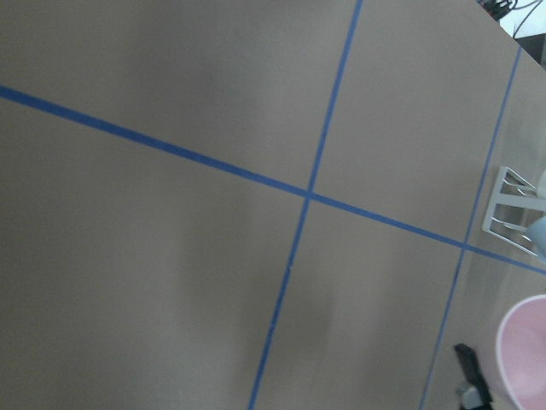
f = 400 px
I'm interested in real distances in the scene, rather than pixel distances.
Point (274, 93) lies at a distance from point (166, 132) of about 146 mm.
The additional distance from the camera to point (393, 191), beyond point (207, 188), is 168 mm.
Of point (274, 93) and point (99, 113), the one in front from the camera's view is point (99, 113).
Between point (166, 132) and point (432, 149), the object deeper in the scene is point (432, 149).
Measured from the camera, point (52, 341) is 405 mm away.
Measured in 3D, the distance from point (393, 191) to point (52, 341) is 506 mm.
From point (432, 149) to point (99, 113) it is 521 mm.
